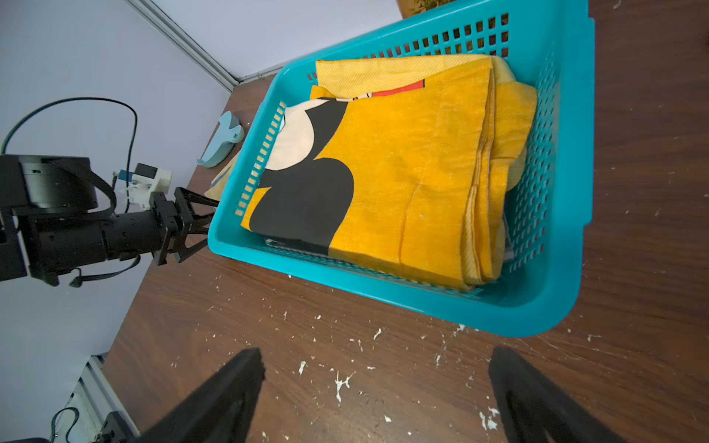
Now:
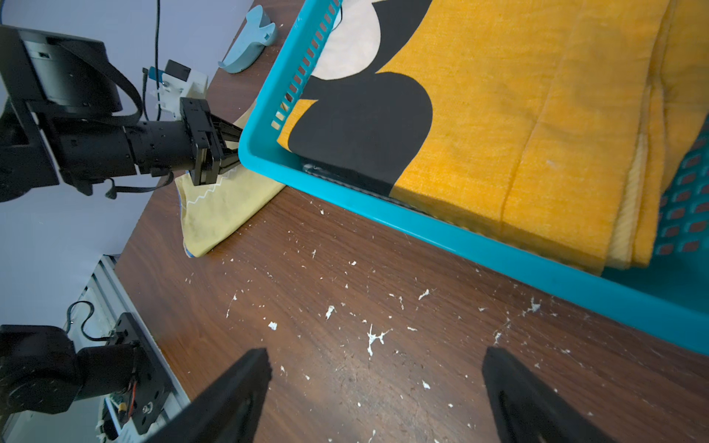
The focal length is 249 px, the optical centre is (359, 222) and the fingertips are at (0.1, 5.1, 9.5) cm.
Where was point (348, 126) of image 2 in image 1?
[294, 205]
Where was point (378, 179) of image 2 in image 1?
[318, 244]
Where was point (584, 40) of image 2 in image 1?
[443, 122]
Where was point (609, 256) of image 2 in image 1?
[466, 276]
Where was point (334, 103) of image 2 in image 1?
[284, 188]
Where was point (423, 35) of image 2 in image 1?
[344, 128]
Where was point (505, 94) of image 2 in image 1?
[400, 165]
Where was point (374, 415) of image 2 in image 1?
out of view
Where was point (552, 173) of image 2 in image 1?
[424, 223]
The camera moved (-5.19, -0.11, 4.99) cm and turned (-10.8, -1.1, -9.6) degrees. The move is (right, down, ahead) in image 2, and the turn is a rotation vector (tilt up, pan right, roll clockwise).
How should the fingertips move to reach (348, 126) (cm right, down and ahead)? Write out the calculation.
Same point in image 1: (294, 205)
Lens distortion: small
With the camera's turn undone = (294, 205) rotated by (10.8, 1.1, 9.6) degrees = (305, 146)
Disparity in x = 305 - 348 = -43 px
Pixels from centre = 305 - 359 = -54 px
Depth = (focal length · move right - pixels from centre · move ahead) / disparity = (249 · (-5.19) - (-54) · 4.99) / (-43) = (-1292.31 - (-269.46)) / (-43) = -1022.85 / (-43) = 23.8 cm
Right of the camera ≈ -1.1 cm
Down from the camera ≈ -8.5 cm
Offset = (right, down, depth) - fingertips = (-1.1, -8.5, 23.8) - (0.1, 5.1, 9.5) = (-1.2, -13.6, 14.3) cm
Between the fingers? no
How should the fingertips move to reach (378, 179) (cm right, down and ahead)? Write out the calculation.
Same point in image 1: (318, 244)
Lens distortion: small
With the camera's turn undone = (318, 244) rotated by (10.8, 1.1, 9.6) degrees = (324, 190)
Disparity in x = 324 - 378 = -54 px
Pixels from centre = 324 - 359 = -35 px
Depth = (focal length · move right - pixels from centre · move ahead) / disparity = (249 · (-5.19) - (-35) · 4.99) / (-54) = (-1292.31 - (-174.65)) / (-54) = -1117.66 / (-54) = 20.7 cm
Right of the camera ≈ 1.6 cm
Down from the camera ≈ -3.3 cm
Offset = (right, down, depth) - fingertips = (1.6, -3.3, 20.7) - (0.1, 5.1, 9.5) = (1.5, -8.4, 11.2) cm
Between the fingers? no
